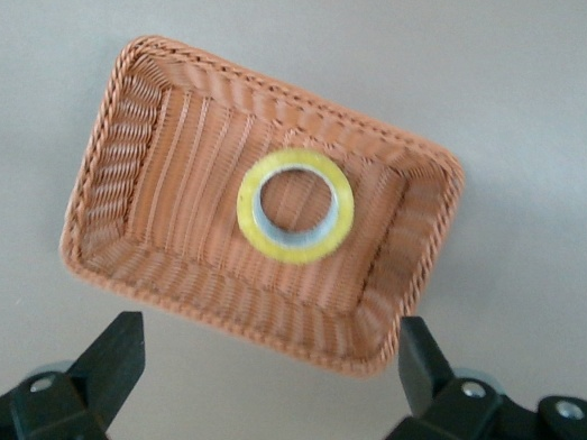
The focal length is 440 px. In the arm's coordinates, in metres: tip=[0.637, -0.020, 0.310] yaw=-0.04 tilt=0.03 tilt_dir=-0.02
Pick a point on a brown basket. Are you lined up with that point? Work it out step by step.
Brown basket: pixel (187, 119)
Going straight down, the gripper lands at: (283, 208)
Offset right in the picture ≈ -0.098 m
Offset up in the picture ≈ 0.098 m
Picture right, in the arm's axes = (cos(yaw), sin(yaw)) = (cos(-0.04), sin(-0.04)) = (0.999, -0.040)
Picture up, in the arm's axes = (-sin(yaw), cos(yaw)) = (0.040, 0.999)
Move = offset right × picture right + offset up × picture up = -0.098 × (0.999, -0.040) + 0.098 × (0.040, 0.999) = (-0.094, 0.102) m
Goal = tip + move = (0.637, -0.020) + (-0.094, 0.102) = (0.543, 0.082) m
Distance to move = √((-0.094)² + 0.102²) = 0.139 m
Lined up (within 0.02 m)? 0.139 ≥ 0.02, so no
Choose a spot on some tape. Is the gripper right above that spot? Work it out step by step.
Tape: pixel (285, 246)
Going straight down, the gripper lands at: (283, 208)
Offset right in the picture ≈ 0.002 m
Offset up in the picture ≈ -0.029 m
Picture right, in the arm's axes = (cos(yaw), sin(yaw)) = (cos(-0.04), sin(-0.04)) = (0.999, -0.040)
Picture up, in the arm's axes = (-sin(yaw), cos(yaw)) = (0.040, 0.999)
Move = offset right × picture right + offset up × picture up = 0.002 × (0.999, -0.040) + (-0.029) × (0.040, 0.999) = (0.001, -0.029) m
Goal = tip + move = (0.637, -0.020) + (0.001, -0.029) = (0.638, -0.049) m
Distance to move = √(0.001² + (-0.029)²) = 0.029 m
Lined up (within 0.02 m)? 0.029 ≥ 0.02, so no
